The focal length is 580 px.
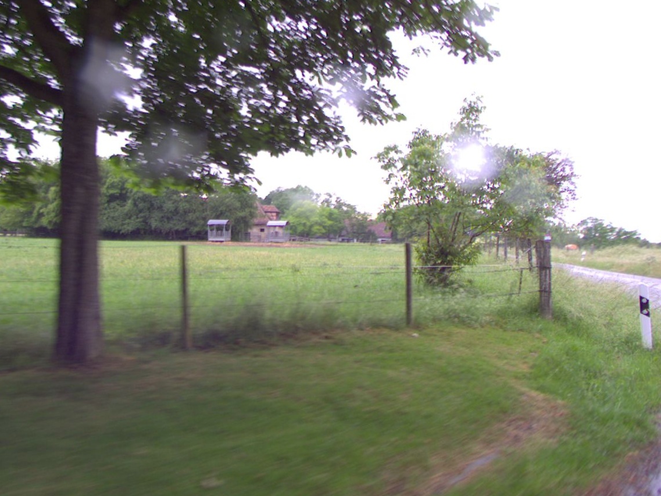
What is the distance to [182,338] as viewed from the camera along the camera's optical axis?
753cm

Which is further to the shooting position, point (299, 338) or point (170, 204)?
point (170, 204)

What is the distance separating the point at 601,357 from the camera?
841cm

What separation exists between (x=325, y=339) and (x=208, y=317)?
1.68m

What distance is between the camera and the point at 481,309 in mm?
10088

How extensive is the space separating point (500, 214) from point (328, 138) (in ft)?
22.0

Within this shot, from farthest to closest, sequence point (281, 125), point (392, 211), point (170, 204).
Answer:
point (170, 204), point (392, 211), point (281, 125)

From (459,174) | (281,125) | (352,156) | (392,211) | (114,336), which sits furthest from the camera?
(459,174)

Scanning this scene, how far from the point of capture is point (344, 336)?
8.18 m

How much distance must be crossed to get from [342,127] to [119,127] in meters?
3.47

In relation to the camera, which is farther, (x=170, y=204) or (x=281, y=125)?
(x=170, y=204)

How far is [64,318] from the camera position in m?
6.15

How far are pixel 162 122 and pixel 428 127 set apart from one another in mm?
8766

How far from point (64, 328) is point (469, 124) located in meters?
10.0

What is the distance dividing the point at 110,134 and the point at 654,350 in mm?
8853

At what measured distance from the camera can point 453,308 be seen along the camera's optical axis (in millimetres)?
9576

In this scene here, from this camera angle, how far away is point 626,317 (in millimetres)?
10793

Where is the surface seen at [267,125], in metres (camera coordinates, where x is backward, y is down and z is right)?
(-9.53, -1.96, -1.05)

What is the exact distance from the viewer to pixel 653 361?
8.21 m

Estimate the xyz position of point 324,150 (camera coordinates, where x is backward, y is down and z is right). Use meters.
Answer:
(-9.60, -1.55, -0.12)

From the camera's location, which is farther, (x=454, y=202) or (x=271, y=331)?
(x=454, y=202)

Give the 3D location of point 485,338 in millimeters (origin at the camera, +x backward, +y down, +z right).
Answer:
(-8564, 1221, 2135)

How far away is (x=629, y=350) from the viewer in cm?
909
